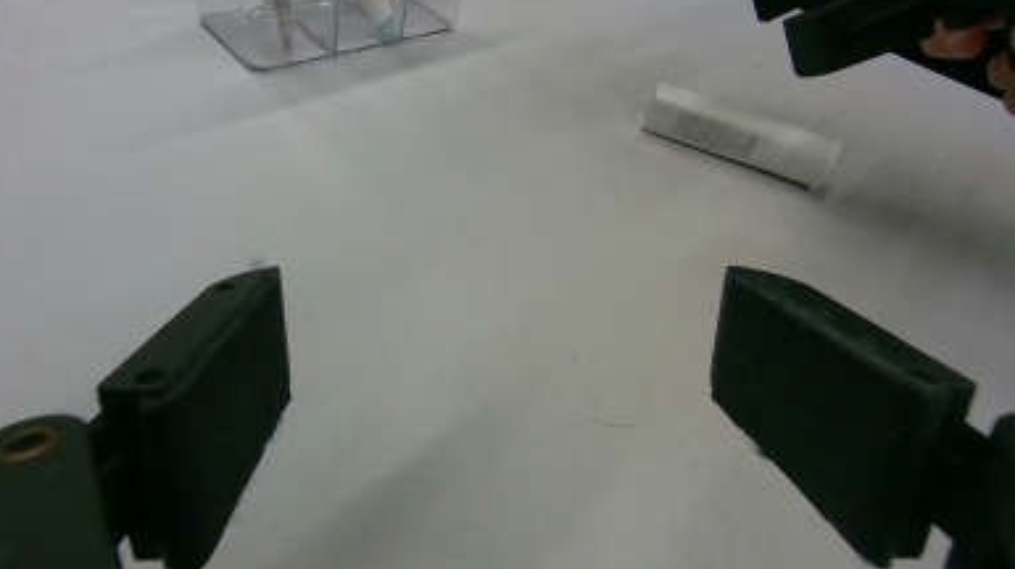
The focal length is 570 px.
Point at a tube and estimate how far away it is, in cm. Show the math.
Position in the image: (742, 138)
Opposite edges: (647, 103), (831, 167)
Size in pixels = sqrt((831 - 647)**2 + (167 - 103)**2) = 195 px
Real size ~ 9.0 cm
Distance = focal length * real size / size in pixels = 570 * 9.0 / 195 = 26.3 cm
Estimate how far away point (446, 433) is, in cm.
15.6
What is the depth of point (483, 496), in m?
0.146
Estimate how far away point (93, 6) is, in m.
0.274
